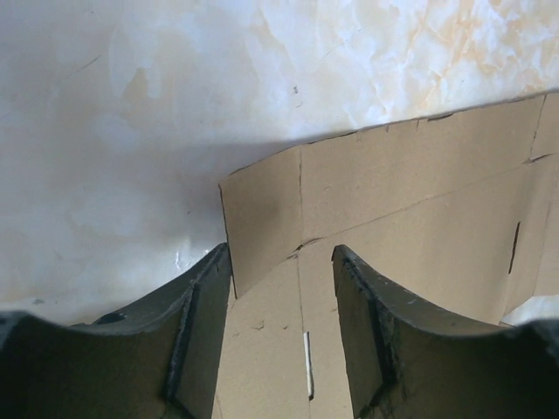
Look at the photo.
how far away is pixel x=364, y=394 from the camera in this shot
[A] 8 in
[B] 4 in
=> [B] 4 in
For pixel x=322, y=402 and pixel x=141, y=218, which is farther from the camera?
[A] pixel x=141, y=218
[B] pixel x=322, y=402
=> [B] pixel x=322, y=402
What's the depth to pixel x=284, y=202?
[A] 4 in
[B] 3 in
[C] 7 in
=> [C] 7 in
